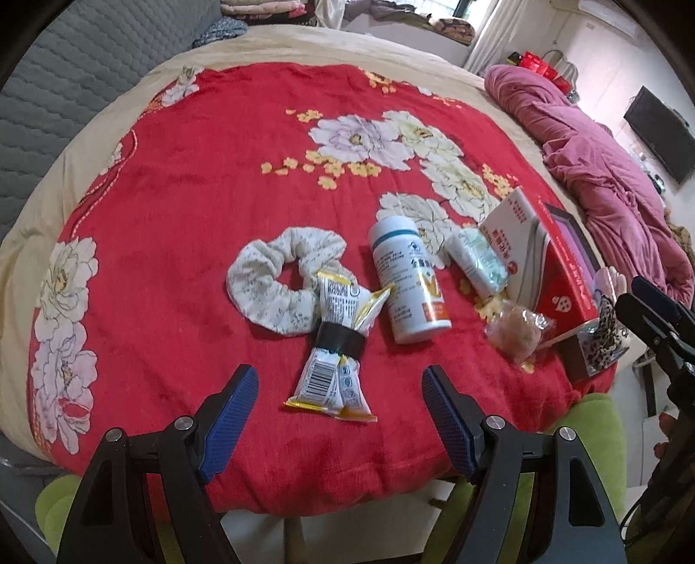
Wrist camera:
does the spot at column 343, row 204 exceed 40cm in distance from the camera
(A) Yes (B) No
(B)
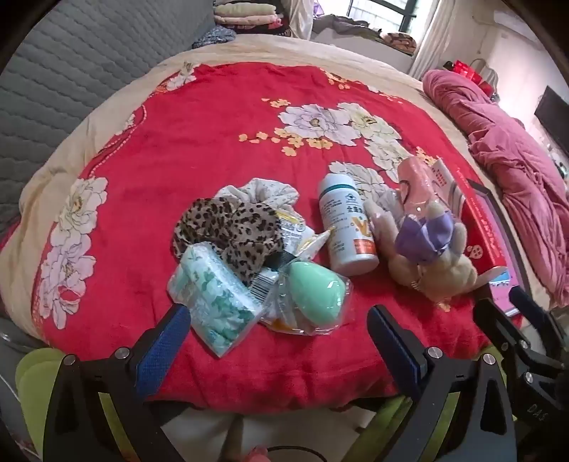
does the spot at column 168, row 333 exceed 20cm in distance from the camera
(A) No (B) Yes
(A)
